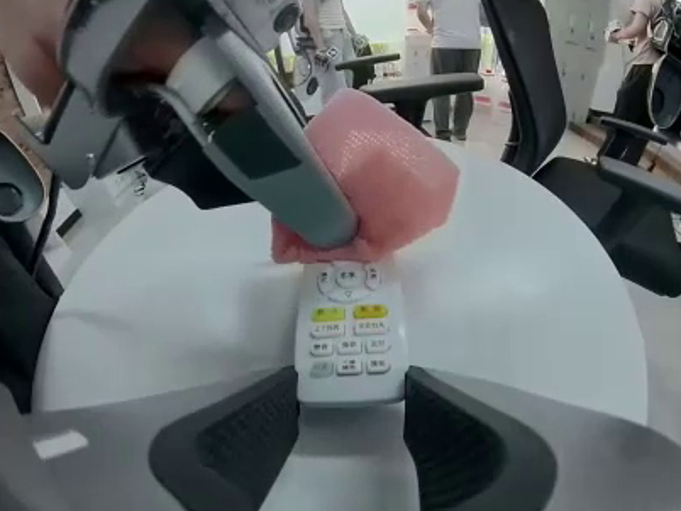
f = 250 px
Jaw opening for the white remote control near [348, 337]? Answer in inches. Around 1.8 inches across.
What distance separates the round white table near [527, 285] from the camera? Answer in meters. About 0.158 meters from the camera.
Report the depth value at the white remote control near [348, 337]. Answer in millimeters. I'd say 104 millimeters.
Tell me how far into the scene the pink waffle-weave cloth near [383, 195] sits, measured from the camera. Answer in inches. Maybe 4.5 inches.
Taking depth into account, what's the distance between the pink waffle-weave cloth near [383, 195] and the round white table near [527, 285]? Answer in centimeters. Approximately 12.6 centimeters.
